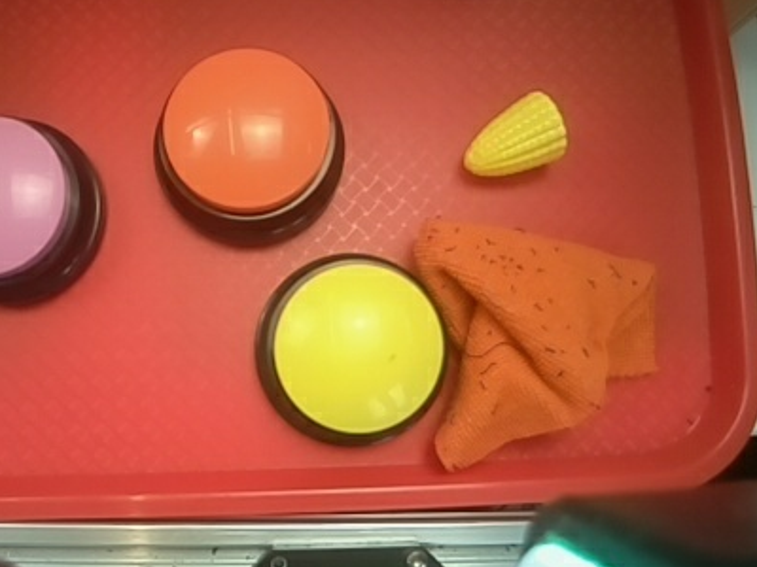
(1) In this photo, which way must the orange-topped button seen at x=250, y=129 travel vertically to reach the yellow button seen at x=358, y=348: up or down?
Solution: down
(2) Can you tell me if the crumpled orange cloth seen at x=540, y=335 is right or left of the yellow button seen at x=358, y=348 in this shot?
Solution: right
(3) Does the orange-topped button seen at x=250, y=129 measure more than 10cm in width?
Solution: no
